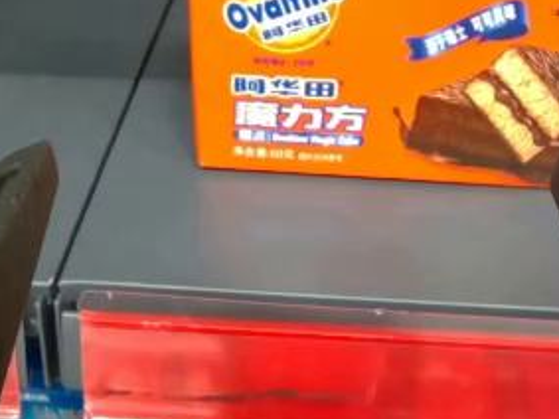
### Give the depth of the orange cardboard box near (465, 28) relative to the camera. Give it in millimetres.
235 mm.

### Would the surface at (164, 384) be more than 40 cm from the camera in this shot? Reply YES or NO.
NO

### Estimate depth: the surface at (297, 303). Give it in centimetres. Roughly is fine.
The surface at (297, 303) sits about 22 cm away.

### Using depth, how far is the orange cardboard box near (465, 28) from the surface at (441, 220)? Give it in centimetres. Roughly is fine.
The distance is about 7 cm.

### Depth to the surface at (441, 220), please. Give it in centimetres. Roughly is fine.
It's roughly 26 cm from the lens.

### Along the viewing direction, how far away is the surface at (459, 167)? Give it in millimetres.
Roughly 269 mm from the viewpoint.

